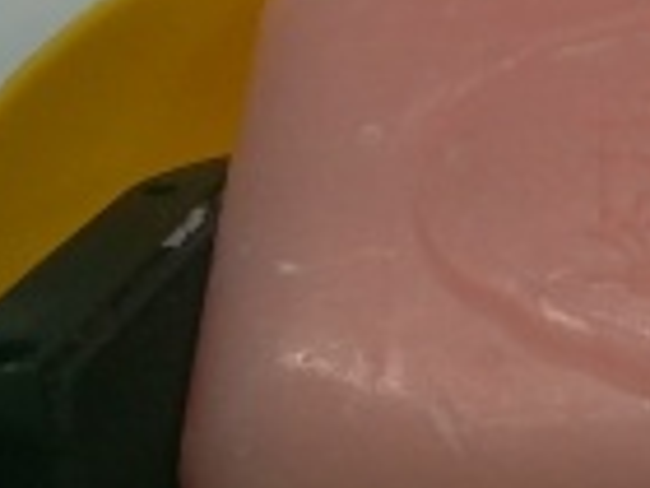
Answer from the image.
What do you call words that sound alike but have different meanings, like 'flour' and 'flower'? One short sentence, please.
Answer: They are called homophones.
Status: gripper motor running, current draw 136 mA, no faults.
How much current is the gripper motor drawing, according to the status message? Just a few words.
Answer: 136 mA
What distance separates the point at column 20, row 2 from the camera? A rough figure will do. Don't use digits.
Answer: one hundred sixty-one millimetres
Between the round yellow plastic soap dish at pixel column 81, row 90 and the point at column 448, row 160, what's closest to the camera?
Answer: the point at column 448, row 160
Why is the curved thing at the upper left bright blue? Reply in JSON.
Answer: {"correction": "The curved thing at the upper left is yellow, not blue."}
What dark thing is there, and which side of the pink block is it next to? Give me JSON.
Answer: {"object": "dark angular gripper part", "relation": "next to", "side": "left"}
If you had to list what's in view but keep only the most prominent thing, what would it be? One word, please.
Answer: Soap
